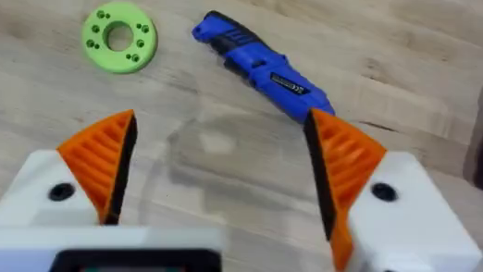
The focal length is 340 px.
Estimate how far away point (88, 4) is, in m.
0.436
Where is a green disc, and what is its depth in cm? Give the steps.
Position in the image: (119, 13)
Edge pixels: (93, 11), (146, 64)
Size in the image = √((146 − 93)² + (64 − 11)²) = 75 px
Actual size ≈ 9.1 cm
Distance from the camera = focal length × actual size / size in the image = 340 × 9.1 / 75 = 41.3 cm
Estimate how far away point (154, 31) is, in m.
0.423
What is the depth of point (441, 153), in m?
0.452
